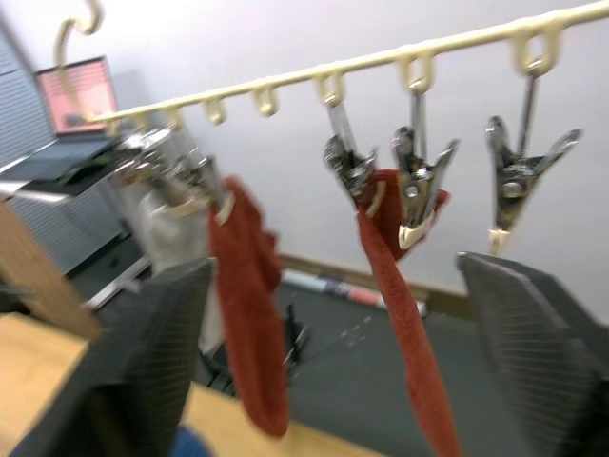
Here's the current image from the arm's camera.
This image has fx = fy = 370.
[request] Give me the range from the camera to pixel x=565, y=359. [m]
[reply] about 0.065 m
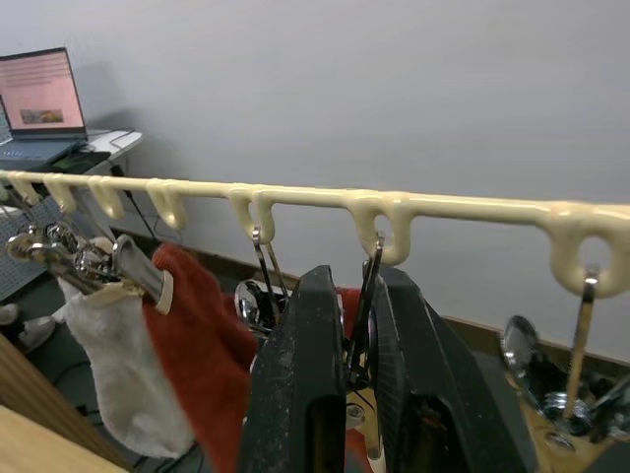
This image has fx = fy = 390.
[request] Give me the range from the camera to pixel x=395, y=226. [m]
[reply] about 0.089 m
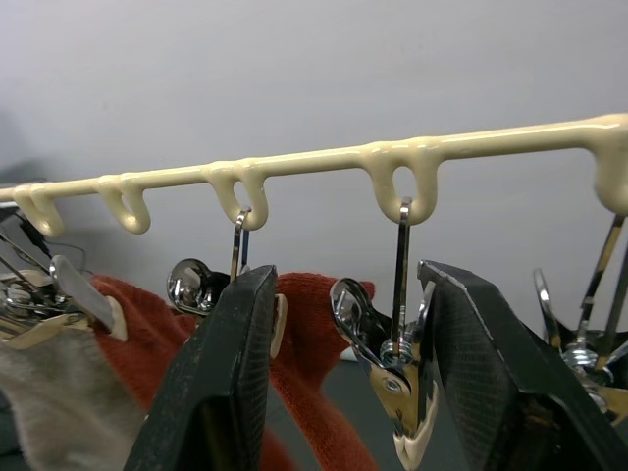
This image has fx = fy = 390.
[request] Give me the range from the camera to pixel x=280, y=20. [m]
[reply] about 0.703 m
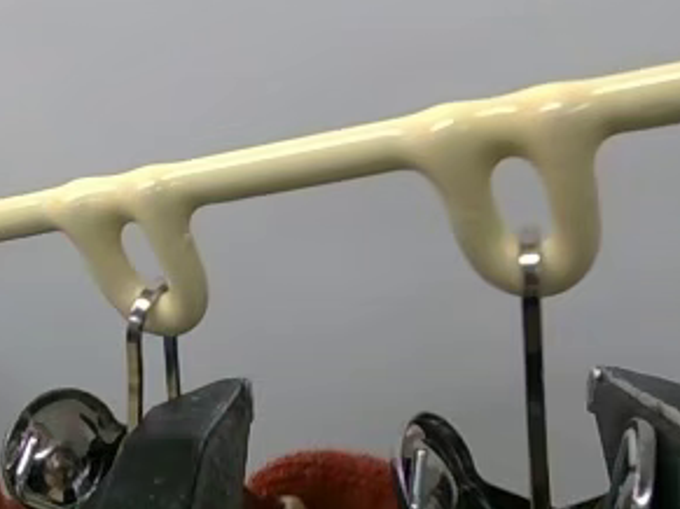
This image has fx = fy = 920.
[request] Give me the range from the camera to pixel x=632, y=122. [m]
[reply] about 0.090 m
